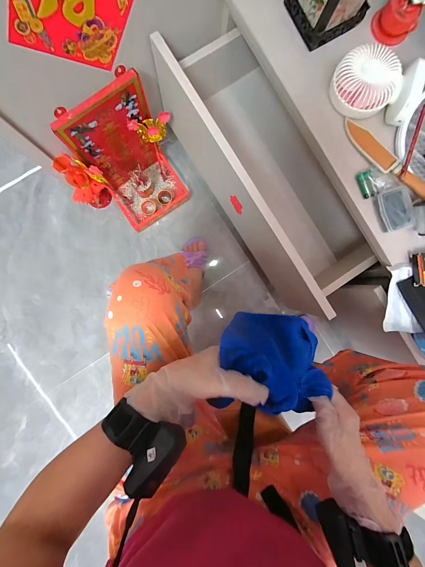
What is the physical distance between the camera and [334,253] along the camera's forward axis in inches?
25.60

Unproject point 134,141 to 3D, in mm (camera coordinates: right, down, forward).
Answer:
(-227, -414, 681)

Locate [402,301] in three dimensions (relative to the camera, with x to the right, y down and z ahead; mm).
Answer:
(363, 34, 447)

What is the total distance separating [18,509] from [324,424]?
355mm

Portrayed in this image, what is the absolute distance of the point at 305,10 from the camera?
401mm

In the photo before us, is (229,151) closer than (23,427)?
Yes

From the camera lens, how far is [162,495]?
13.33 inches

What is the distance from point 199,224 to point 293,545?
73.4 cm

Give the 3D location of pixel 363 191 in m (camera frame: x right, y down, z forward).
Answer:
(0.282, -0.171, 0.437)

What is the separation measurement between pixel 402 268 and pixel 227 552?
19.76 inches

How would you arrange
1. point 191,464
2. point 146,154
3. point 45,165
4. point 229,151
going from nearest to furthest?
point 191,464 → point 229,151 → point 45,165 → point 146,154

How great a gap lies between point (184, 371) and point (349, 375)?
0.397 meters

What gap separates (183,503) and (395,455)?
30.6cm

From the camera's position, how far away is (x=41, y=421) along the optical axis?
2.498 ft

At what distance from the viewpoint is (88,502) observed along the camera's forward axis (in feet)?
0.847

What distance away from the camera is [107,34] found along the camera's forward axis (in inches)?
16.05

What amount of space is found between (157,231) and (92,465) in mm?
632

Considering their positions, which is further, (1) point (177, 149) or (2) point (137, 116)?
(1) point (177, 149)

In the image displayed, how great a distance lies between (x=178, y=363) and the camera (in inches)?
10.33

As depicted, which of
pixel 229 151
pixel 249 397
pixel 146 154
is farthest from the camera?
pixel 146 154

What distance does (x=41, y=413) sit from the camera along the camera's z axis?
2.489 feet

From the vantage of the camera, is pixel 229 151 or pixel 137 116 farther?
pixel 137 116

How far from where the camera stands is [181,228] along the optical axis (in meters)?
0.785
